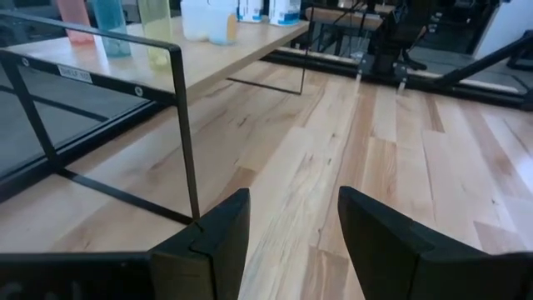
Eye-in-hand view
wrist image vertical delta from the gripper axis to the pale translucent bottle at (152, 13) - up: 89 mm
TCP approach offset of the pale translucent bottle at (152, 13) - 155 mm
left or right from the gripper to the pale translucent bottle at (152, 13) - left
